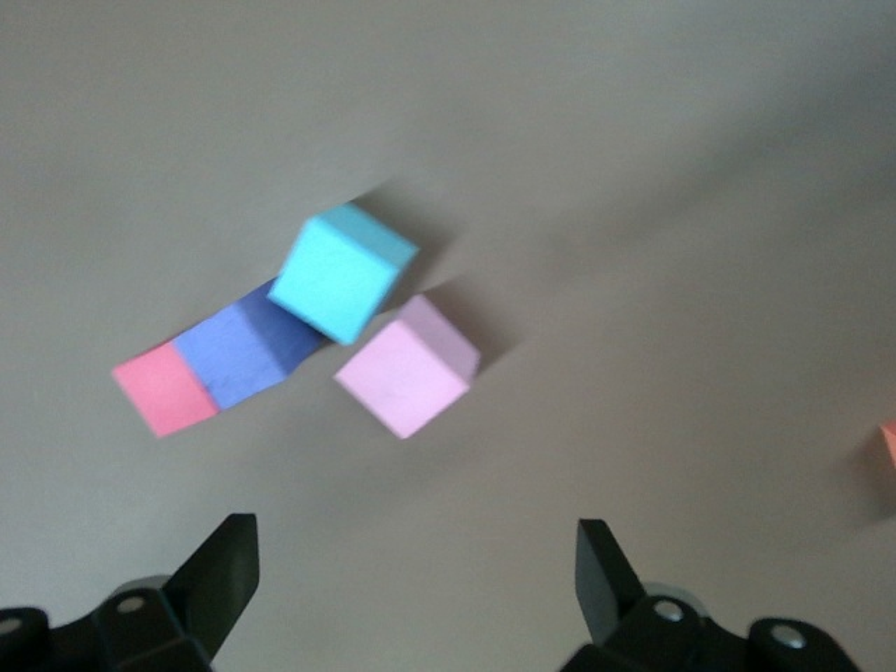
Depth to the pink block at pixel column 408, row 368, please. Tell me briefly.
Close to 0.342 m.

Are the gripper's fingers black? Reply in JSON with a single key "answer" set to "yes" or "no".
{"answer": "yes"}

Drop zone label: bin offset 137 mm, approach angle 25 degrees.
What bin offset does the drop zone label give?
The label gives a bin offset of 137 mm.

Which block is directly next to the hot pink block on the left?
The dark blue block is directly next to it.

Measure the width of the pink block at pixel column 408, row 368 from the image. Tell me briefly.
Best guess: 0.082 m.

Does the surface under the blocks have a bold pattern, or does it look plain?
The surface looks plain, with no bold pattern.

